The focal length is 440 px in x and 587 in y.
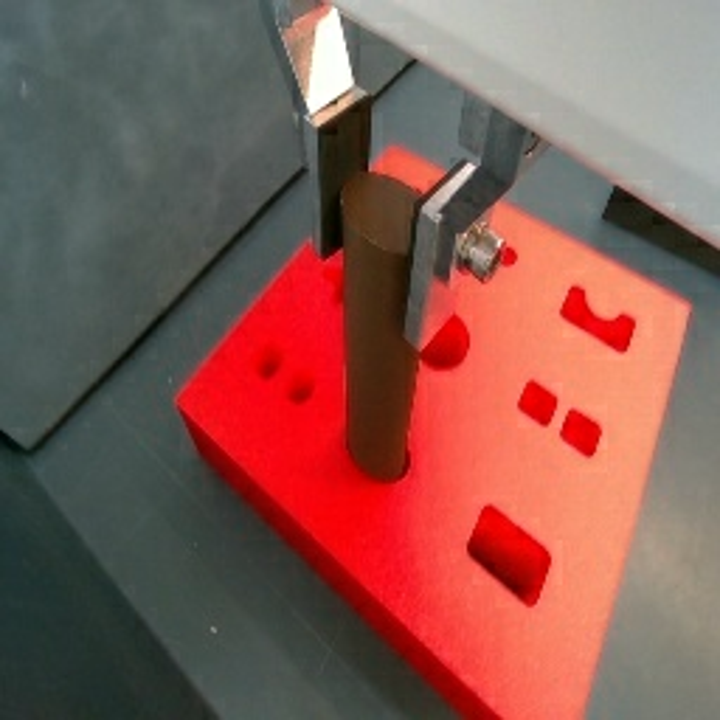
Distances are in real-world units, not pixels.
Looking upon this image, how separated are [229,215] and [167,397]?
0.134 metres

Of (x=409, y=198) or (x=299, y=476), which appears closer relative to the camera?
(x=409, y=198)

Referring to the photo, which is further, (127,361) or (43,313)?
(127,361)

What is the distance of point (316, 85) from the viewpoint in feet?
0.429

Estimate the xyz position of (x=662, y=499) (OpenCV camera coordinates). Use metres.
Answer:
(0.194, 0.064, 0.273)

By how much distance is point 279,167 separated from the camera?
0.410 meters

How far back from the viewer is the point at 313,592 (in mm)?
252

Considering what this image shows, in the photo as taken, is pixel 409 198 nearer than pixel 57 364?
Yes

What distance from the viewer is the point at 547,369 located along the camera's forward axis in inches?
10.16

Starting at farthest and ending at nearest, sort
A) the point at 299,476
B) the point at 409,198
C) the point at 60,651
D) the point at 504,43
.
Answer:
the point at 299,476 > the point at 60,651 > the point at 409,198 > the point at 504,43

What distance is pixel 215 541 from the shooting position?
0.877ft

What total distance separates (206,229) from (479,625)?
0.988ft

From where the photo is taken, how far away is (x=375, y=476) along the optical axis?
22.5 centimetres

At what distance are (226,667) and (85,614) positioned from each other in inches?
2.90

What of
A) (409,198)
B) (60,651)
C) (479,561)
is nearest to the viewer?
(409,198)

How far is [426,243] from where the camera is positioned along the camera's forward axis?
0.389 feet

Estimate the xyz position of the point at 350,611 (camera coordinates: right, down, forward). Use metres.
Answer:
(-0.001, 0.105, 0.247)

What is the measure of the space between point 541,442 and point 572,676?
0.085 meters

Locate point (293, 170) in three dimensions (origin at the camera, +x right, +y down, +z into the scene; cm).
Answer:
(-5.5, -13.8, 42.0)

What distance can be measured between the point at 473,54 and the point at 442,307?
68 millimetres

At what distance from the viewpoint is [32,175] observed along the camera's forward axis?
294 mm

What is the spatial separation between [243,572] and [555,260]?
252 mm

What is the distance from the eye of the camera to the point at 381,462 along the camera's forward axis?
0.704 feet
